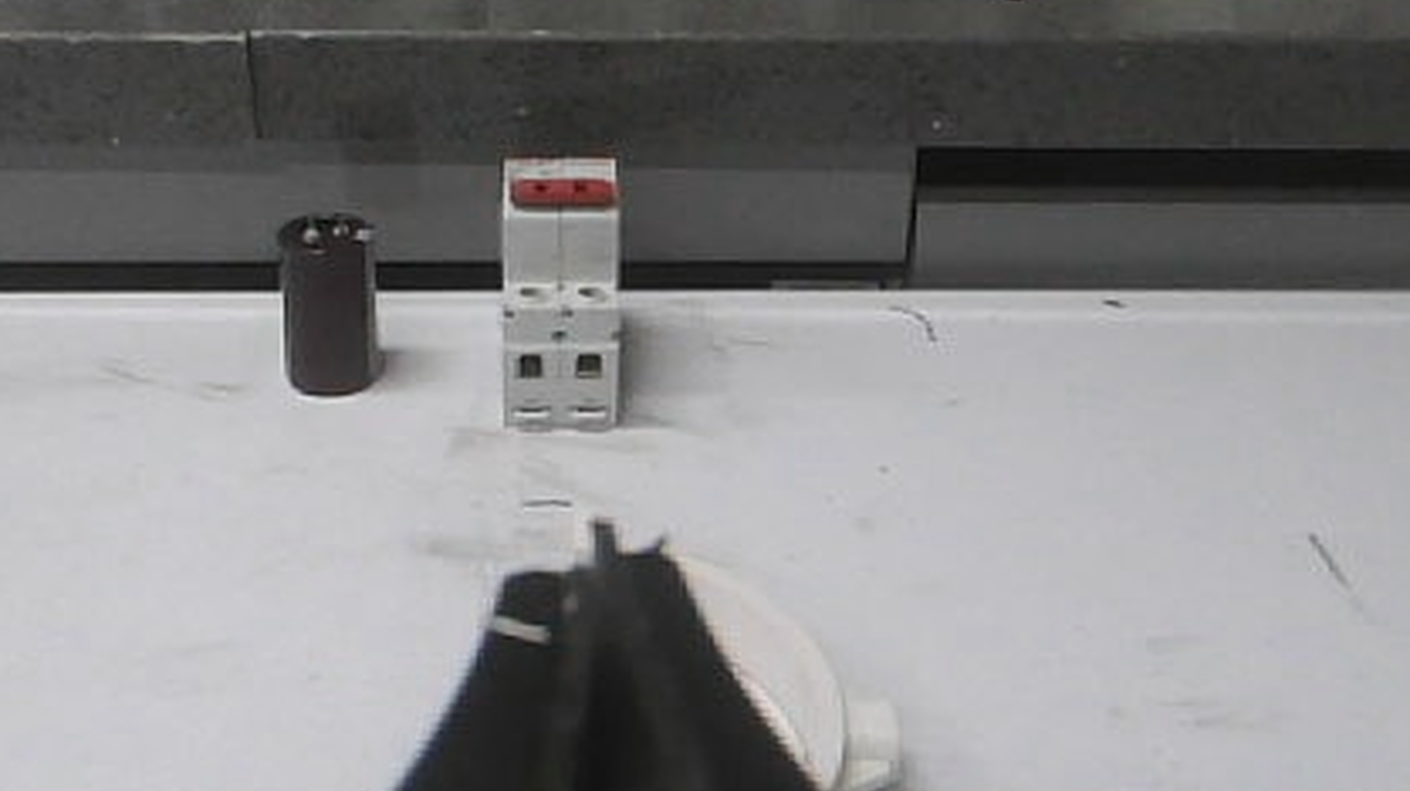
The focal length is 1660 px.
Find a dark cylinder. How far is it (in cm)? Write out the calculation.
Pixel: (326, 255)
Endpoints: (325, 217), (331, 392)
Span in the image = √((331 - 325)² + (392 - 217)²) = 175 px
Real span ≈ 5.6 cm
Depth = focal length · real span / span in the image = 1660 · 5.6 / 175 = 53.1 cm
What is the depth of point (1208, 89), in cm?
55.6
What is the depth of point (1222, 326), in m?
0.568
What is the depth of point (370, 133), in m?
0.573
